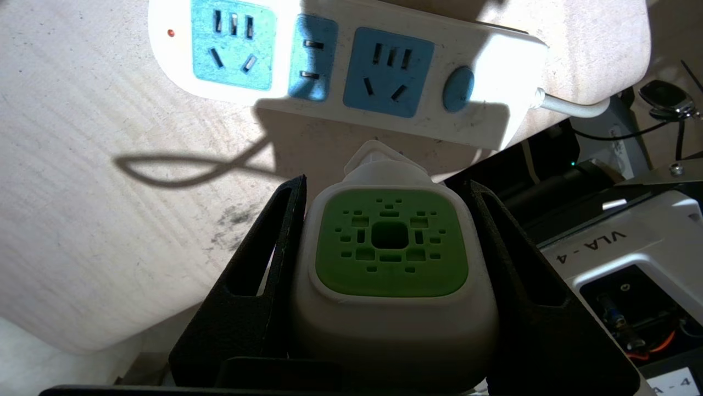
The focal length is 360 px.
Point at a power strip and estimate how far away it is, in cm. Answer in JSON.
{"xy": [374, 64], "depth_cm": 16.4}
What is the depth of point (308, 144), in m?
0.21
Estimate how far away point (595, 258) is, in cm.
32.4
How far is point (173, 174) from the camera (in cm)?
22.4
